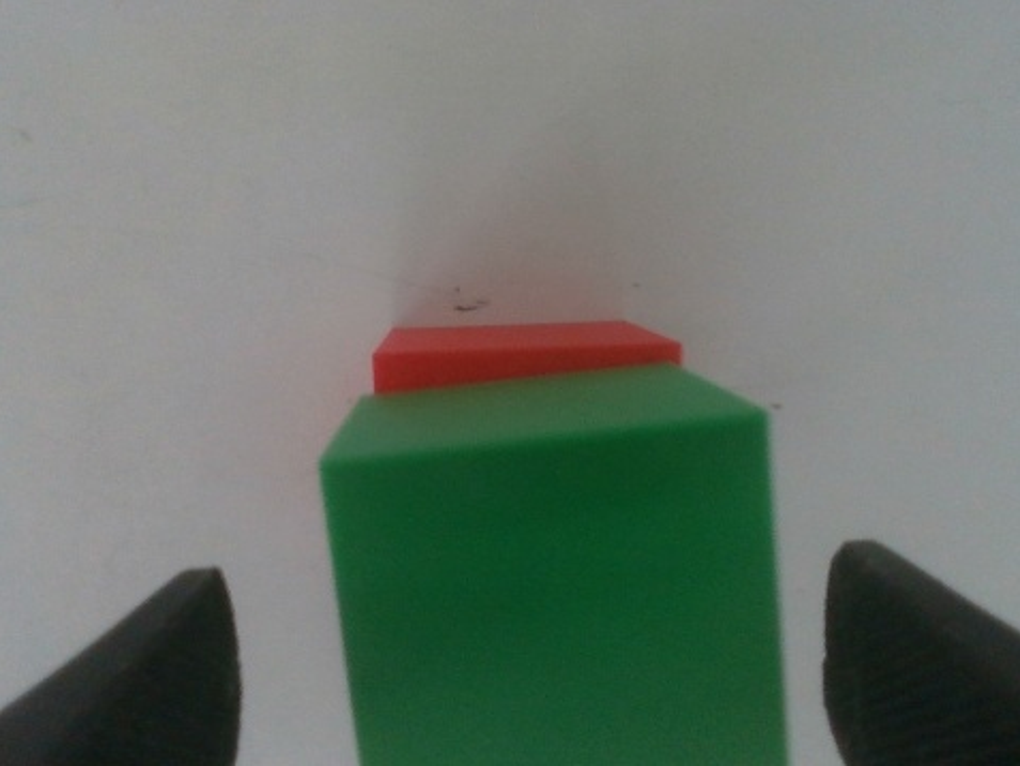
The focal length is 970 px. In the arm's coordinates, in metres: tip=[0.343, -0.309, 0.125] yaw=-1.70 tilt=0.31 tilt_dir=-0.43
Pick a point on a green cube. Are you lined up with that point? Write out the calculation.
Green cube: pixel (550, 506)
Spot straight below the gripper: (550, 614)
Gap right in the picture ≈ 0.000 m
Gap up in the picture ≈ 0.013 m
Picture right, in the arm's axes = (cos(yaw), sin(yaw)) = (cos(-1.70), sin(-1.70)) = (-0.129, -0.992)
Picture up, in the arm's axes = (-sin(yaw), cos(yaw)) = (0.992, -0.129)
Move = gap right * picture right + gap up * picture up = 0.000 * (-0.129, -0.992) + 0.013 * (0.992, -0.129) = (0.013, -0.002) m
Goal = tip + move = (0.343, -0.309) + (0.013, -0.002) = (0.356, -0.311) m
Distance to move = sqrt(0.013^2 + (-0.002)^2) = 0.013 m
Lined up (within 0.02 m)? 0.013 < 0.02, so yes
